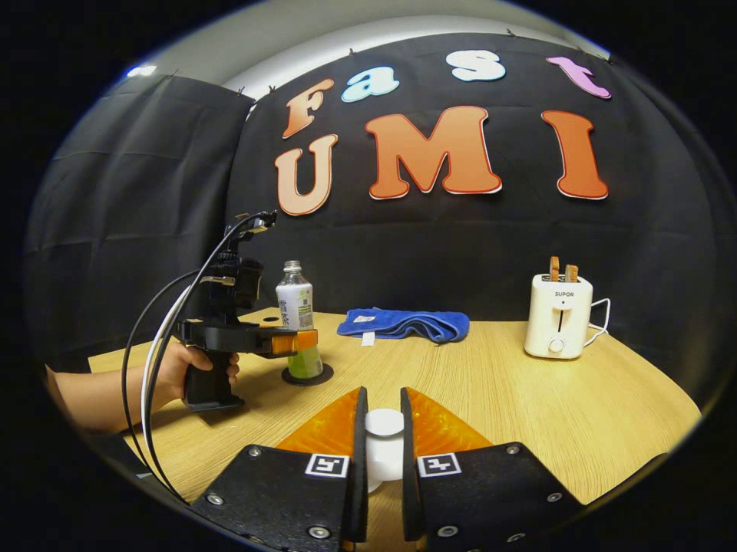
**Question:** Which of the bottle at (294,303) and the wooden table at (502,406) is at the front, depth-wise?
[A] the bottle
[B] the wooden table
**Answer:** B

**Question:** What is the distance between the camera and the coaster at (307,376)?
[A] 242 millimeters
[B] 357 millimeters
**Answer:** B

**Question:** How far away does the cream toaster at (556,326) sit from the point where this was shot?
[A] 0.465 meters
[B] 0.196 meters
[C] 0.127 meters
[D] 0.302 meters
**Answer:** D

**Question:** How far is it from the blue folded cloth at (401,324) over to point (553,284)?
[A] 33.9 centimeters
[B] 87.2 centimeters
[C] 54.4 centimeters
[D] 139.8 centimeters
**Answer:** A

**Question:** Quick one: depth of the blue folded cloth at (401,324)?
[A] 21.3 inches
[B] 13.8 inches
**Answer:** A

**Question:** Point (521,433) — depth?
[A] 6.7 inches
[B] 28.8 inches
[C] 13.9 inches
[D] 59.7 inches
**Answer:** A

